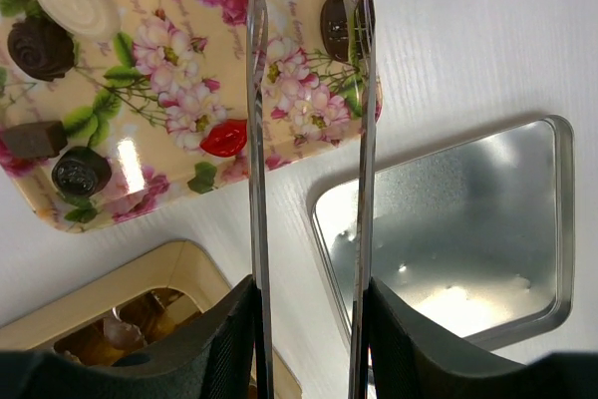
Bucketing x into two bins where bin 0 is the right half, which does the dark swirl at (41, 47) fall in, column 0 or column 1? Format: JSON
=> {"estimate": "column 1"}
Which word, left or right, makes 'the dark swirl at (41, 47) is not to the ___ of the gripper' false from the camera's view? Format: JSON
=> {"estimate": "left"}
